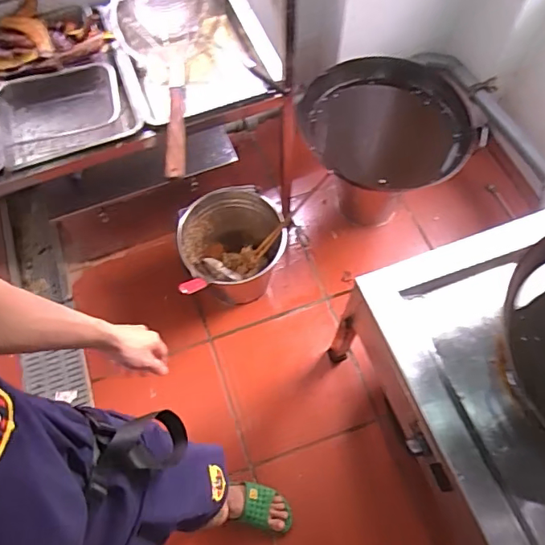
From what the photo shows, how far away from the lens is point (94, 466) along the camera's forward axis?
1.706 feet

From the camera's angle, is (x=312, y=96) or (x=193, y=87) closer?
(x=193, y=87)

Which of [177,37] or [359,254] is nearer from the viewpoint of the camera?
[177,37]

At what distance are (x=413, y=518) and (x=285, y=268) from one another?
814mm

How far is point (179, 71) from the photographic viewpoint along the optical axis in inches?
50.52

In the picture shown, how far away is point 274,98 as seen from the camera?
3.901 feet

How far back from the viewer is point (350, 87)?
1.550 metres

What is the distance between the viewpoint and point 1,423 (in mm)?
300

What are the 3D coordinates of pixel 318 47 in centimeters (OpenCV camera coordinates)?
(15.7, -76.8, 169.4)

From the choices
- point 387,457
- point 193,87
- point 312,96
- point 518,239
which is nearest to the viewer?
point 518,239

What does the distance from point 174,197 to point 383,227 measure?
2.362 feet

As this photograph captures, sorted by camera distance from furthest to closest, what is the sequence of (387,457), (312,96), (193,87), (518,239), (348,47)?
(348,47) → (312,96) → (387,457) → (193,87) → (518,239)

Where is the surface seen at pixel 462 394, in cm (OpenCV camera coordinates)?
(36.9, 23.6, 99.2)

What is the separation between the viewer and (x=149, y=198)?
155.8 centimetres

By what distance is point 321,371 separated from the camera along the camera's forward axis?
1558 mm

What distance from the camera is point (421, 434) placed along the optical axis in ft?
3.355

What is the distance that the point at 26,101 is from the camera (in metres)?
1.198

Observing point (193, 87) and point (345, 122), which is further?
point (345, 122)

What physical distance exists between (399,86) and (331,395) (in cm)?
97.8

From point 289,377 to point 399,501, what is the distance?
0.454 metres

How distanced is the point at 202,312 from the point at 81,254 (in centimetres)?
46.9

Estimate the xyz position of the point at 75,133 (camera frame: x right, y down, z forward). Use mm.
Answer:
(-458, -325, 1134)

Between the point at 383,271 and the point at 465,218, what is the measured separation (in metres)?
0.941
